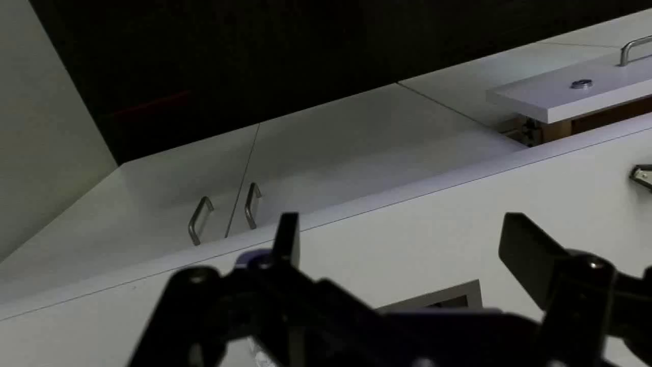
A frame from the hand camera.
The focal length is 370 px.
Relative to the camera, pixel (332, 55) sits at a depth of 137.4 centimetres.
Measured from the camera, pixel (618, 180) is 41.7 centimetres away.
The distance between the lens and pixel (213, 63) is 135.1 centimetres.
The depth of pixel (103, 151) is 105.0 centimetres.
Taking depth into account, pixel (166, 164) and pixel (332, 55) are 73.5 centimetres apart.
